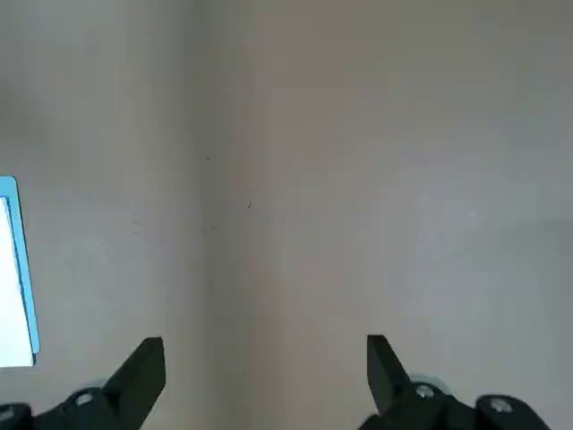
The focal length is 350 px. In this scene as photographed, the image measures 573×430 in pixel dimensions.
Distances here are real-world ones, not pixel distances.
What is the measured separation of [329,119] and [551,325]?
51.4 centimetres

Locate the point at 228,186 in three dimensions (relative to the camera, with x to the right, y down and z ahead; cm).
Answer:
(-9.7, -4.9, 57.2)

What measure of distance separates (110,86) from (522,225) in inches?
27.97

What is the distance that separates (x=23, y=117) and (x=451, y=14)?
27.53 inches

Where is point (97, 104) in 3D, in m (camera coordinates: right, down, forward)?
(-0.308, -0.181, 0.555)

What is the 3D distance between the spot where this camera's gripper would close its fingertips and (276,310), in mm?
450

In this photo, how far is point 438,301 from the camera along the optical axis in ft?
1.927

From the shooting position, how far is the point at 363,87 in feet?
1.811

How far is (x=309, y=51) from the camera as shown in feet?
1.793

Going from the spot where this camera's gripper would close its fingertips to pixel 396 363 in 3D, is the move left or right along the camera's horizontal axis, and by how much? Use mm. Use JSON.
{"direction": "right", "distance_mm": 45}

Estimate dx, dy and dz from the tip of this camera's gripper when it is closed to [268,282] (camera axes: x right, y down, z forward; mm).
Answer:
(-25, 57, 433)

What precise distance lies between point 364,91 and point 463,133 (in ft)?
0.568

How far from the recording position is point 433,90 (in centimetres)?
54.9

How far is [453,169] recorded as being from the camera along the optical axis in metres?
0.563

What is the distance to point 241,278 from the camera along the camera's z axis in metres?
0.588

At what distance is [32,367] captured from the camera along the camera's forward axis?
0.598 metres

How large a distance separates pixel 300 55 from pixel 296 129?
0.115 meters

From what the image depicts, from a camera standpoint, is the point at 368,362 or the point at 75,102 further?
the point at 75,102

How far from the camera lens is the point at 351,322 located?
594mm

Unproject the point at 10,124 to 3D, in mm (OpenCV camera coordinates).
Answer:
(-450, -150, 558)

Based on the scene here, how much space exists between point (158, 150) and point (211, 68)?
0.156 m

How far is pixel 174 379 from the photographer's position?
1.978 feet

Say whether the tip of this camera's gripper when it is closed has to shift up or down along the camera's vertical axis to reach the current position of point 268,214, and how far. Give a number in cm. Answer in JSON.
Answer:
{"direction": "up", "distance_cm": 5.8}

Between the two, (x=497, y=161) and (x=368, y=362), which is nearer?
(x=368, y=362)
